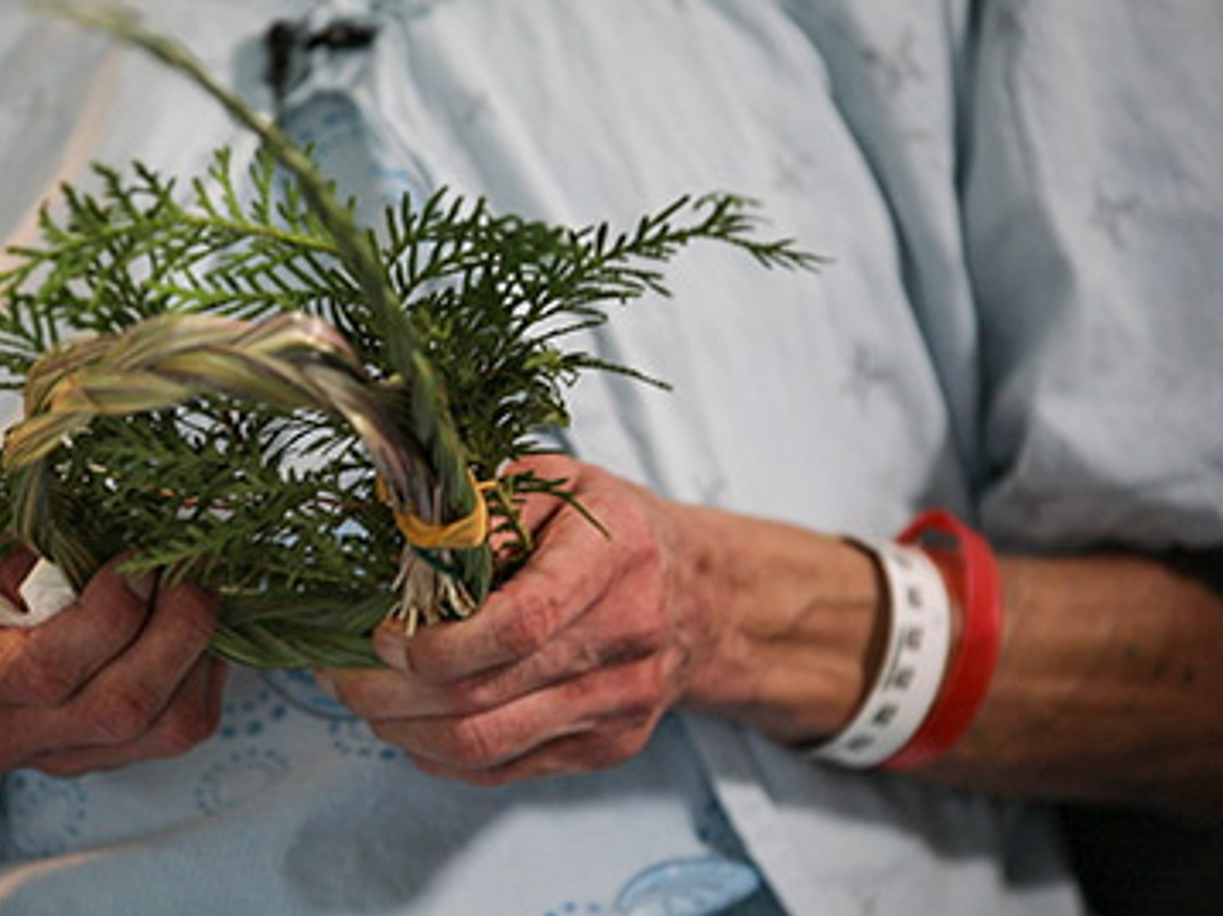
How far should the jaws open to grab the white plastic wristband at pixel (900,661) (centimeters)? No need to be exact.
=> 2 cm
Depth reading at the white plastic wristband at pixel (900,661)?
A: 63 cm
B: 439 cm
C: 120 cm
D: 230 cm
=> A
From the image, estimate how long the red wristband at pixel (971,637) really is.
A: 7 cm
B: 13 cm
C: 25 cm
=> A
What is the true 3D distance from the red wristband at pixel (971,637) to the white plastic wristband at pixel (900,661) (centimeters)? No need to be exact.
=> 2 cm
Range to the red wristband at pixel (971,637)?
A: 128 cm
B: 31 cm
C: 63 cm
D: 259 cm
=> C
